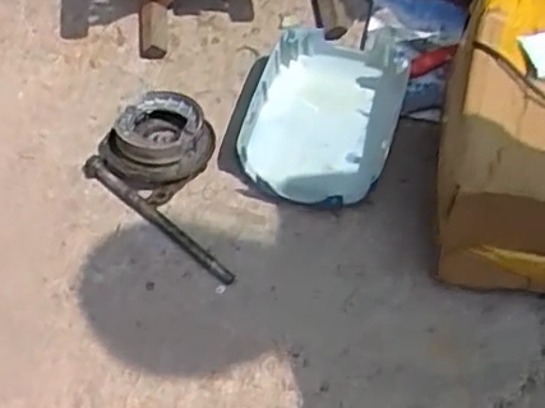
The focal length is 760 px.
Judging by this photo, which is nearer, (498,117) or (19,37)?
(498,117)

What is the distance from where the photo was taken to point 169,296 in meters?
0.847

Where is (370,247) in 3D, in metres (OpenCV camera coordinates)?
(0.115, 0.052, 0.893)

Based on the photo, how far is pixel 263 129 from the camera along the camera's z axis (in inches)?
38.11

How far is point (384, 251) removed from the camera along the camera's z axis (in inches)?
35.13

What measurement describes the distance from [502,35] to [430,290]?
0.295 m

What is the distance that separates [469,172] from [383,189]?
0.600 feet

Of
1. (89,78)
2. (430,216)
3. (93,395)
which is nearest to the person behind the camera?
(93,395)

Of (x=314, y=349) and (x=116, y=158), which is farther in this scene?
(x=116, y=158)

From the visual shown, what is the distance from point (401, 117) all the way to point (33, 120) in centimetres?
48.3

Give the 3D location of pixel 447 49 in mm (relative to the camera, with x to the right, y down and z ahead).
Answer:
(244, -216, 1067)

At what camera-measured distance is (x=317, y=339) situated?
0.810 metres

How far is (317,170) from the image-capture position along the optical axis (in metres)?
0.951

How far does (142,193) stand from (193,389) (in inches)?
9.82

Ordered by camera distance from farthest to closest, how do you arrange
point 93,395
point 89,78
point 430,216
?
1. point 89,78
2. point 430,216
3. point 93,395

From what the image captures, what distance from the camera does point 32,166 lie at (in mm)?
938

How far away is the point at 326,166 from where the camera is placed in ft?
3.131

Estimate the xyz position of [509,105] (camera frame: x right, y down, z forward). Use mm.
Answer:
(250, -104, 806)

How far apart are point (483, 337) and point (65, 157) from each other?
1.760 feet

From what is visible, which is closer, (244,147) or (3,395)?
(3,395)

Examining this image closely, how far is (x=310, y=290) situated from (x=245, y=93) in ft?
0.986

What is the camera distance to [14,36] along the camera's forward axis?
1096 mm

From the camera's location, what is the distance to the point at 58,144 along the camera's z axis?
95.1cm
